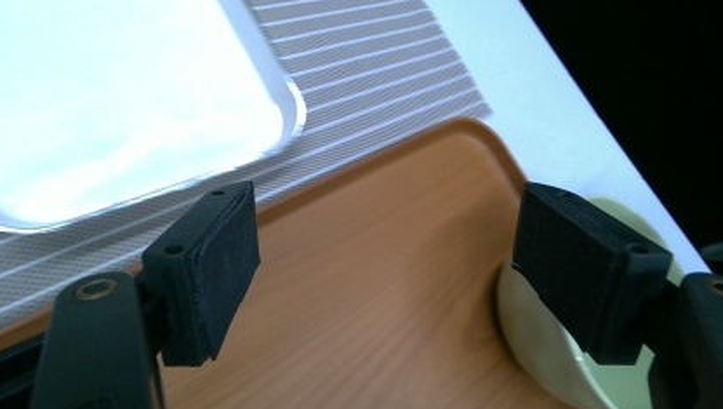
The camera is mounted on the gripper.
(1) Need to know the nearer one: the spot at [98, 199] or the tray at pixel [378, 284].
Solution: The spot at [98, 199].
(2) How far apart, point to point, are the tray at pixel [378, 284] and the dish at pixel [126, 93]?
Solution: Around 6.4 inches.
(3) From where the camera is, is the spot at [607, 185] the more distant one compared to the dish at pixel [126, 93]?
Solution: Yes.
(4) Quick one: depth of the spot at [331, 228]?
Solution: Around 8.2 inches.
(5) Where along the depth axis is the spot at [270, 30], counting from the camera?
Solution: Around 9.3 inches.
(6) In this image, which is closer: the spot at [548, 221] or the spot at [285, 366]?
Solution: The spot at [548, 221].
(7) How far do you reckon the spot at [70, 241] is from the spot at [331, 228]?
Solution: Around 4.6 inches.
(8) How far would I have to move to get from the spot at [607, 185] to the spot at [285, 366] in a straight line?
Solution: Around 12.8 inches.
